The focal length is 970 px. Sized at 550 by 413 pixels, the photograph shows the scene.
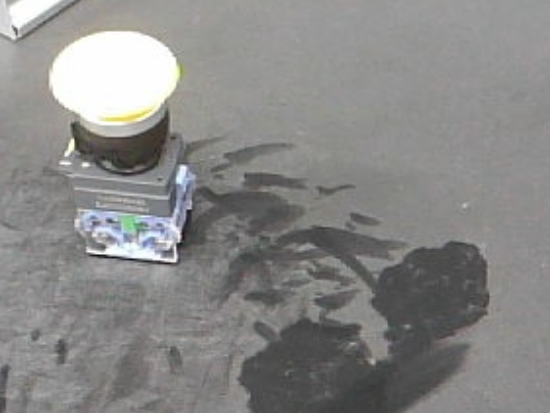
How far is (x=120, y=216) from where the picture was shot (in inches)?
13.11

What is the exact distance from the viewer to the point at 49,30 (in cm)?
44.0

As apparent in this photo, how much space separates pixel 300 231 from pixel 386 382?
0.072 m

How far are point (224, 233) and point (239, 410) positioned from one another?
0.075 metres

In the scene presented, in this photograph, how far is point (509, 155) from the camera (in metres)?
0.386

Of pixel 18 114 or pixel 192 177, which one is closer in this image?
pixel 192 177

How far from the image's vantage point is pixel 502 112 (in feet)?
1.327

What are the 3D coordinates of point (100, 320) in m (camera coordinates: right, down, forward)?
(-0.058, 0.038, 0.329)

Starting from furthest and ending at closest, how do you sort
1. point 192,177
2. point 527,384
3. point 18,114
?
point 18,114
point 192,177
point 527,384

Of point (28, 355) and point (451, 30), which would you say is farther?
point (451, 30)

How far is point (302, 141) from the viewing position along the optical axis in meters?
0.392

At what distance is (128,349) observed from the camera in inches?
12.62

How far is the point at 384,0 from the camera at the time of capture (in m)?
0.460

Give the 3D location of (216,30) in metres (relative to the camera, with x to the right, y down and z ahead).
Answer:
(-0.026, -0.079, 0.443)

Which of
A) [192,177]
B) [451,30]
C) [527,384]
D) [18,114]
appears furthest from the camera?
[451,30]

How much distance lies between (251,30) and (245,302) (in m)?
0.157

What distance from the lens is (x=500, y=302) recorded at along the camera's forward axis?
0.334m

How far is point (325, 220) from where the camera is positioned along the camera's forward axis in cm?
36.1

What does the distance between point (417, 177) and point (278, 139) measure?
5.8 centimetres

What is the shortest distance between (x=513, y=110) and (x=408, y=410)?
6.20 inches

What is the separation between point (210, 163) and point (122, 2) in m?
0.116

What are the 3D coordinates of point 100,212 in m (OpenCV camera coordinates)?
(-0.059, 0.002, 0.333)
